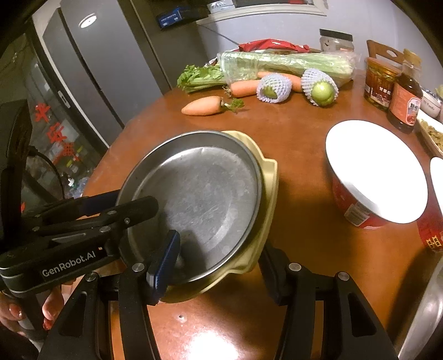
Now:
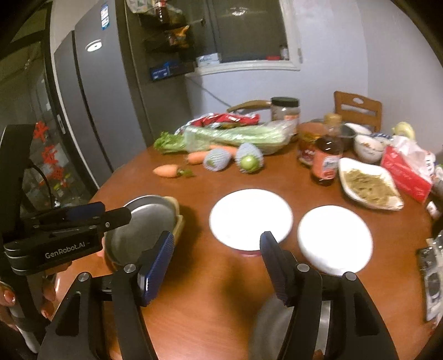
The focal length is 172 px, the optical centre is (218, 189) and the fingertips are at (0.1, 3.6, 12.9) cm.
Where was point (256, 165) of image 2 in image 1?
[332, 95]
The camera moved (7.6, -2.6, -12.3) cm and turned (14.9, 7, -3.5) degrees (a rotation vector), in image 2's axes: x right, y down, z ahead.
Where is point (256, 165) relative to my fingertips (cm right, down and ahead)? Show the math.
In image 1: (332, 95)
Lens distortion: too large to triangulate
Estimated depth ≈ 36.9 cm
Right of the camera ≈ 8.4 cm
Down from the camera ≈ -5.3 cm
Offset = (right, down, depth) − fingertips = (8.4, -5.3, 36.9) − (0.1, 3.6, 12.9) = (8.3, -8.9, 24.0) cm
Between the fingers? no
